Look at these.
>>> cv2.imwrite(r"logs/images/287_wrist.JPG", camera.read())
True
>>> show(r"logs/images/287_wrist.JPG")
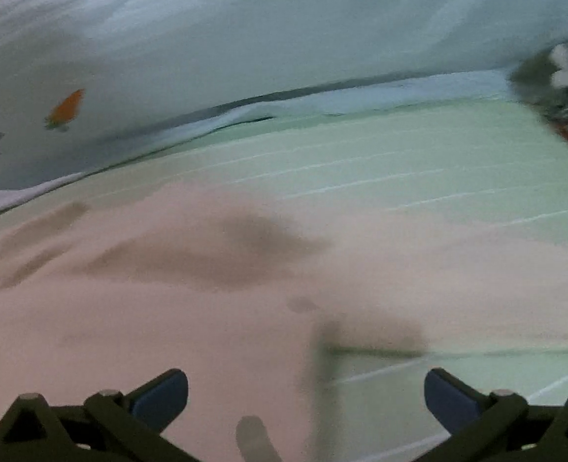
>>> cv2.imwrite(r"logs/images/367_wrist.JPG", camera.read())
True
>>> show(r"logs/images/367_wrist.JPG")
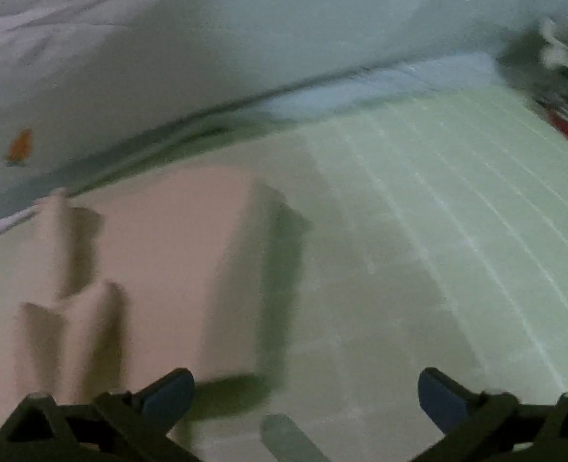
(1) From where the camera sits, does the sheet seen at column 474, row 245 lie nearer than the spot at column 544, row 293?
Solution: No
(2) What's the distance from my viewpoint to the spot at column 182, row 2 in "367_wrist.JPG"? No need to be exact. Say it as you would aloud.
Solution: Thirty centimetres
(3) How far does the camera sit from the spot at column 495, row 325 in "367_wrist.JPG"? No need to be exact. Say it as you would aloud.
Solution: Eighteen centimetres
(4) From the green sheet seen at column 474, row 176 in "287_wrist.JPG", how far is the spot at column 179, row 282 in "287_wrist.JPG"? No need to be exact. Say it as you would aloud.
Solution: Twenty-eight centimetres
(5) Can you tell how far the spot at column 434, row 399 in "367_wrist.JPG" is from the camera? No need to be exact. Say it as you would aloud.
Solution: Ten centimetres
